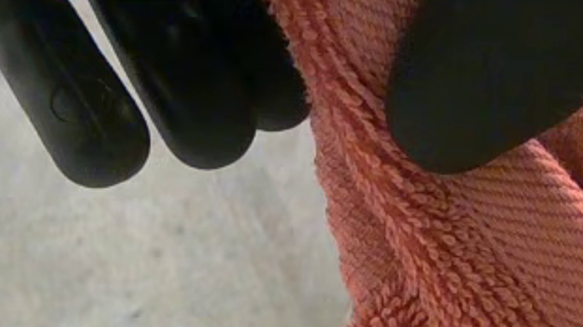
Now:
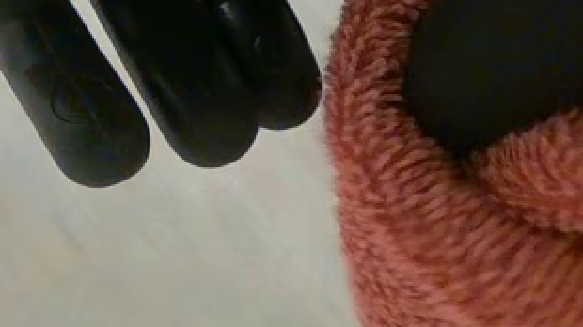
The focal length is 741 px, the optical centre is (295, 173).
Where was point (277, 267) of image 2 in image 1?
[80, 256]
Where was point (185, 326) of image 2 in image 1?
out of view
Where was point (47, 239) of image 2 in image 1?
out of view
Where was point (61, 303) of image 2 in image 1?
out of view
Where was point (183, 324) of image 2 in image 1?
out of view
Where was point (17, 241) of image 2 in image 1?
out of view
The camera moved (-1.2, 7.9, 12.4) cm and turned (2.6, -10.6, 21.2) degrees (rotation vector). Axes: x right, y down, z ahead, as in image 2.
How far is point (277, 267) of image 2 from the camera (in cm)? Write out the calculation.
In image 1: (80, 256)
Lens distortion: small
With the camera's turn undone = (80, 256) rotated by (-2.6, 10.6, -21.2) degrees = (268, 332)
Parallax in y = 332 − 267 = 65 px
Pixels from centre = 332 − 173 = 159 px
Depth = (focal length × move down − pixels from centre × move ahead) ÷ parallax = (741 × 7.9 − 159 × 12.4) ÷ 65 = (5853.9 − 1971.6) ÷ 65 = 3882.3 ÷ 65 = 59.7 cm
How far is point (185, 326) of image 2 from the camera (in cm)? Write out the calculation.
In image 1: out of view, so can't triangulate
Estimated depth ≈ 57.9 cm
